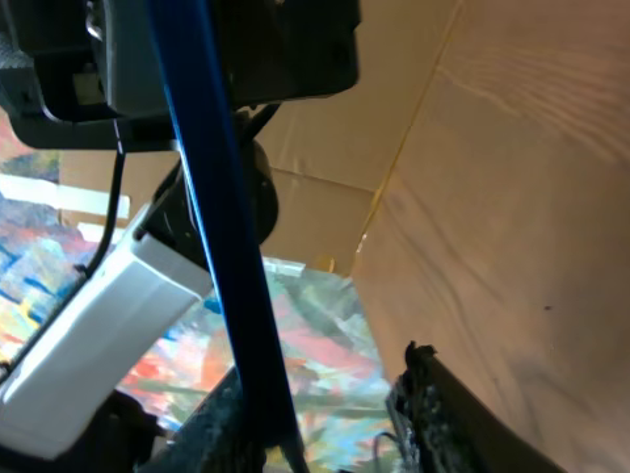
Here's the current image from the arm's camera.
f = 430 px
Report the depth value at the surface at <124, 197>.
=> 85.5 cm
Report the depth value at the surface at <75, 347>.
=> 25.5 cm
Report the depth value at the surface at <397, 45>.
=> 73.7 cm
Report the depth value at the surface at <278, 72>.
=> 11.9 cm
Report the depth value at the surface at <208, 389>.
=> 115.1 cm
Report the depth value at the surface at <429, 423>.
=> 8.0 cm
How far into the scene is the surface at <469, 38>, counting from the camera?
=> 66.5 cm
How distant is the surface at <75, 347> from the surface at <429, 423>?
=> 24.2 cm
